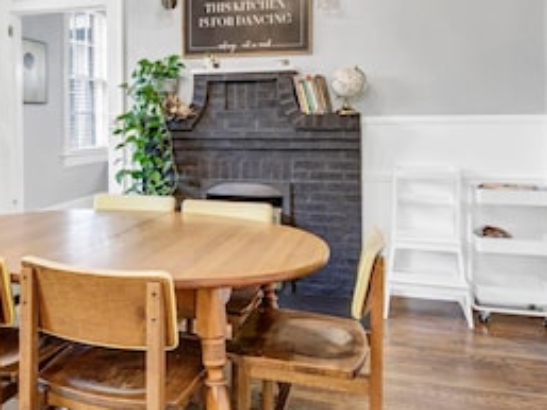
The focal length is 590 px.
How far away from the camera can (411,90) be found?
406 cm

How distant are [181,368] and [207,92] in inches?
106

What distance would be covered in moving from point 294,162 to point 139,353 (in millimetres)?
2435

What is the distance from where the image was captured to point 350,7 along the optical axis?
4050 mm

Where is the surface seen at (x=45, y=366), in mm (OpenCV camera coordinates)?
(-701, 484, 1798)

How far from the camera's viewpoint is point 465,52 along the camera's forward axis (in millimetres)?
3968

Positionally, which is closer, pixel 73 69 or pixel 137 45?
pixel 137 45

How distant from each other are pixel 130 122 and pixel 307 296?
1.72m

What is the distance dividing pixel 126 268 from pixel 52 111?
480 centimetres

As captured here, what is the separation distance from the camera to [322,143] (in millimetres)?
4054

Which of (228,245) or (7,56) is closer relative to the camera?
(228,245)

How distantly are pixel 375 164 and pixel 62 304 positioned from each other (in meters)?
2.93

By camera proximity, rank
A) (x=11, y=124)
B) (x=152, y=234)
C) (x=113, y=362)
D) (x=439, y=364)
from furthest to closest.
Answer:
1. (x=11, y=124)
2. (x=439, y=364)
3. (x=152, y=234)
4. (x=113, y=362)

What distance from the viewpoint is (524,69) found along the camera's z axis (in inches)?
154

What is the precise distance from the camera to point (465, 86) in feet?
13.1

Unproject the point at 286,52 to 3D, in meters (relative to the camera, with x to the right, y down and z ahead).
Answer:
(0.07, -1.11, 4.16)

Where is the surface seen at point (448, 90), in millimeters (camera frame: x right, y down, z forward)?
(1123, -782, 4020)

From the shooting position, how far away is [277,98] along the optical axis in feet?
13.3

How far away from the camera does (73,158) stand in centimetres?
638

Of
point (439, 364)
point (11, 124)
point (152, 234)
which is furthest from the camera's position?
point (11, 124)

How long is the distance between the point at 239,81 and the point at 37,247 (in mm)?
2451

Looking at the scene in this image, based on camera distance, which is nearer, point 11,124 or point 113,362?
point 113,362

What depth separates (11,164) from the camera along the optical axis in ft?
15.9
